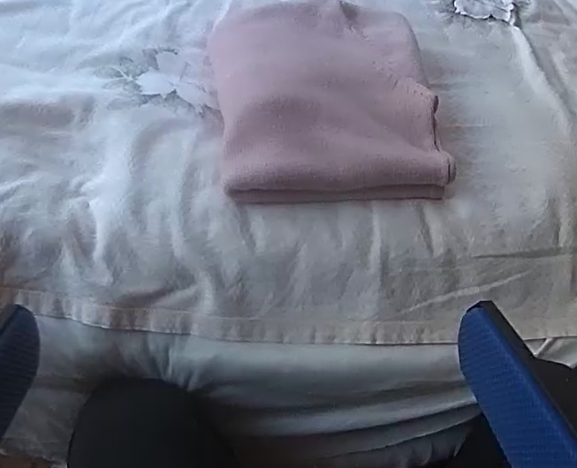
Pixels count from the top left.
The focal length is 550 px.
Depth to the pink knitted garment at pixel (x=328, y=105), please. 50.2 cm from the camera.
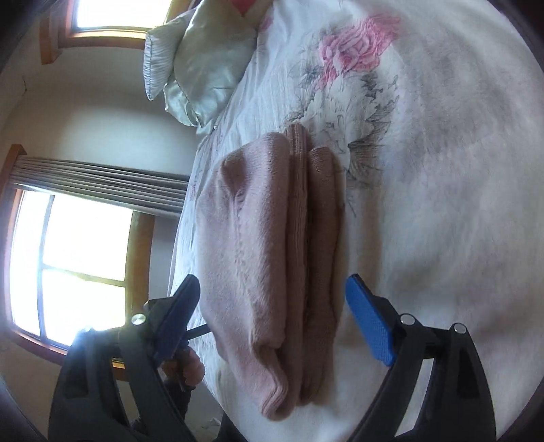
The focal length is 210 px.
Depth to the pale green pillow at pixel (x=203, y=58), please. 54.8 cm from the camera.
